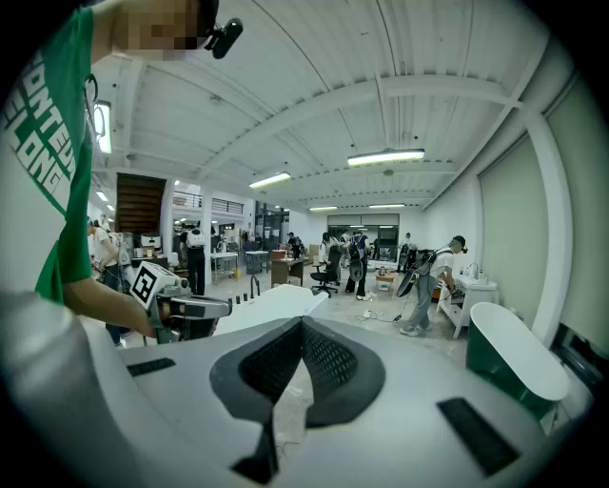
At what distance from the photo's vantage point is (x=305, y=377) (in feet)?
3.45

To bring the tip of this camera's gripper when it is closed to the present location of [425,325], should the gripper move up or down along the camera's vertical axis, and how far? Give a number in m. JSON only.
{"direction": "down", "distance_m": 1.084}

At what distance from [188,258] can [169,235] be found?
1113mm

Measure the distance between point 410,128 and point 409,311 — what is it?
118.21 inches

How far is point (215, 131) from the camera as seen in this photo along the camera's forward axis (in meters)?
1.61

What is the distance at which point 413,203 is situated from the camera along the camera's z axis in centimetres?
411.8

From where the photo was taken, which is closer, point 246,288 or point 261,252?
point 246,288

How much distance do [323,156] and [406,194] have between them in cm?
309.8

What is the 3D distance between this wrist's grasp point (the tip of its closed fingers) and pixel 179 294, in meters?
0.25

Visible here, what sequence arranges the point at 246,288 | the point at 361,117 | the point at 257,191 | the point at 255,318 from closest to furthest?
the point at 255,318, the point at 361,117, the point at 246,288, the point at 257,191

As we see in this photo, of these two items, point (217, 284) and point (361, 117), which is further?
point (217, 284)

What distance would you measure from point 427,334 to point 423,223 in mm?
4106

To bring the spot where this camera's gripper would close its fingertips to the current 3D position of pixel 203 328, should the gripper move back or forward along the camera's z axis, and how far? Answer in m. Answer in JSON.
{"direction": "forward", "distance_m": 0.110}

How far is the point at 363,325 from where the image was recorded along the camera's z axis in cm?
191.5

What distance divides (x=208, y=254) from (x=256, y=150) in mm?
2729

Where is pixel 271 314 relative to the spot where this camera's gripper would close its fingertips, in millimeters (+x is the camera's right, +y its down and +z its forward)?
(-296, 579, 1153)

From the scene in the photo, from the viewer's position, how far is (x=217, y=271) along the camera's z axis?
3.69m

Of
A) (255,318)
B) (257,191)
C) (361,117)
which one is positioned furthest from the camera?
(257,191)

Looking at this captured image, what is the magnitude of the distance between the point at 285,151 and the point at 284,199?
8.843 ft

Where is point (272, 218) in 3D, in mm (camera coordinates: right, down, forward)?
(-1144, -1005, 5111)

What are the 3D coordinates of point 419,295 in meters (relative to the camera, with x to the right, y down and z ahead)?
(1.527, 0.657, 1.561)

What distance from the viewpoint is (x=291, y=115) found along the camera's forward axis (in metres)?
1.36

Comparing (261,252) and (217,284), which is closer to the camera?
(217,284)

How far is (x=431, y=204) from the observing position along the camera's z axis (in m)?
3.85

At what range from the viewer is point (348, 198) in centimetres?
468.6

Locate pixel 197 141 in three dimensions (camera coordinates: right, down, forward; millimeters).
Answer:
(-1766, -1737, 1745)

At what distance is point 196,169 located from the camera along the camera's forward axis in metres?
2.63
